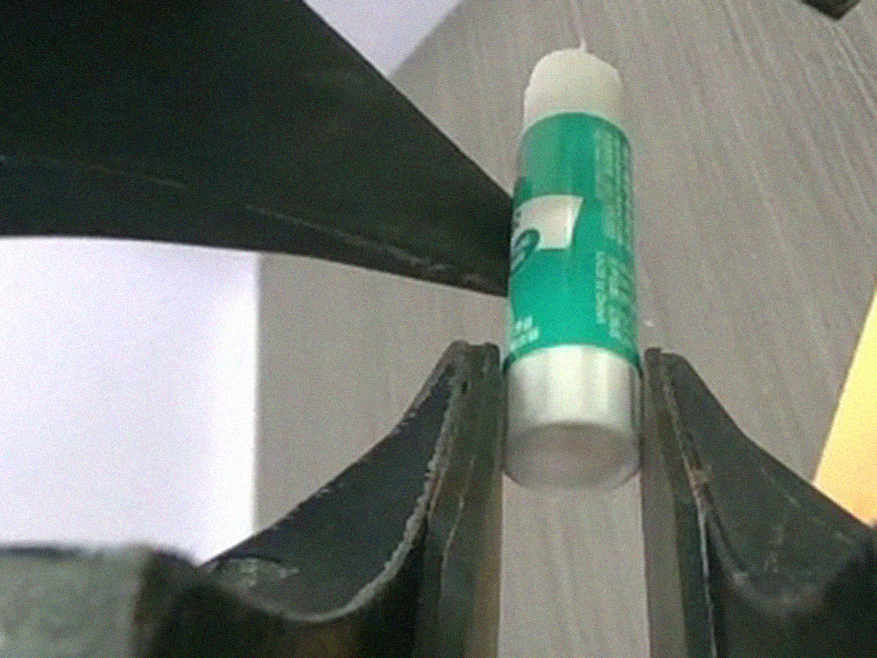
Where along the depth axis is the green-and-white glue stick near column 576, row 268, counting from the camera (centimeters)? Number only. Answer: 14.9
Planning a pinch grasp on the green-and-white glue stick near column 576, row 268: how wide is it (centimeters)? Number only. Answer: 1.8
